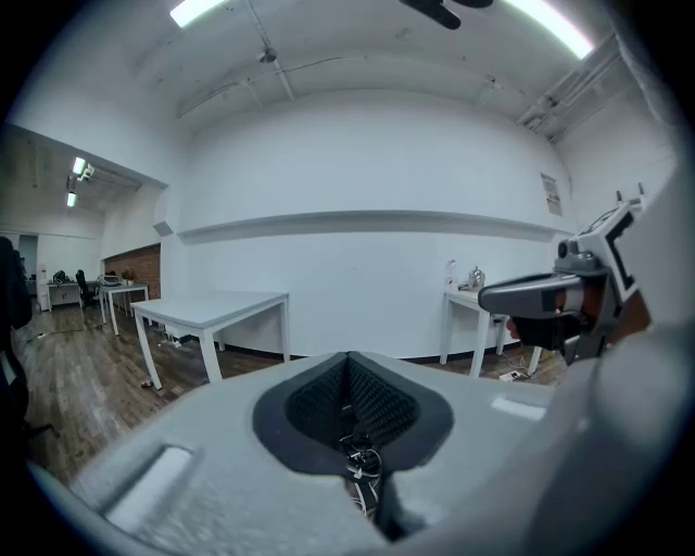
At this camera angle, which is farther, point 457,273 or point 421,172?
point 457,273

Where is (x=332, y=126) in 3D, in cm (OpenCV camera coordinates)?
(-14.4, -153.4, 135.5)

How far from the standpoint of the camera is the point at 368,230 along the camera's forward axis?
1.514m

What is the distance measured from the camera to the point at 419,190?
131.8 centimetres

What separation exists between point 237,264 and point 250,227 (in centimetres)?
43.9

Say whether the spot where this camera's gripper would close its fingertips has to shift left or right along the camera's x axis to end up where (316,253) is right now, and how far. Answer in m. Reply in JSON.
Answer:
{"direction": "left", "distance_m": 0.300}

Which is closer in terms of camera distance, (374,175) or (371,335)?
(374,175)

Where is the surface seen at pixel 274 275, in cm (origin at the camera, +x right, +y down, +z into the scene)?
(-74.7, 0.9, 160.8)

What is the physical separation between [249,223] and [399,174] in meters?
1.567

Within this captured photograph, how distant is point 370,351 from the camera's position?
5.076 feet

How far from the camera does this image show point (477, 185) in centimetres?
126.3

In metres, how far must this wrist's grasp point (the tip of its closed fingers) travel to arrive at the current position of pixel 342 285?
1.441

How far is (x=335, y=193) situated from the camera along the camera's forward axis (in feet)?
4.525

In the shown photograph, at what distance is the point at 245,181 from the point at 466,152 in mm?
2349

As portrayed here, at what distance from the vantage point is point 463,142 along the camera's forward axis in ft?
4.099

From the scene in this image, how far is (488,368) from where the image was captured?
47.03 inches

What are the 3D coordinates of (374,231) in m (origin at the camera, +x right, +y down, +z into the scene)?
(0.258, -0.403, 1.511)

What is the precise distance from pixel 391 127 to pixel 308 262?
1.628 metres

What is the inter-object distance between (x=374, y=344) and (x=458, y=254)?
1235 mm

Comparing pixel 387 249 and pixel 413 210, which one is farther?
pixel 387 249

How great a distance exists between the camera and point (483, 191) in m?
1.259

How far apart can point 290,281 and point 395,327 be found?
1.133m

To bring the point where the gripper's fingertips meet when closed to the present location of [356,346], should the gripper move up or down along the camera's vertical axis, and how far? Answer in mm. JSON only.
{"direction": "down", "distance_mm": 673}

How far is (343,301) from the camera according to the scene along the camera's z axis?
1.553 meters

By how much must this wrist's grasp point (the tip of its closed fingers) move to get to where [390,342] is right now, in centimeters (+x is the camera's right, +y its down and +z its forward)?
(42.4, 62.4, 141.8)
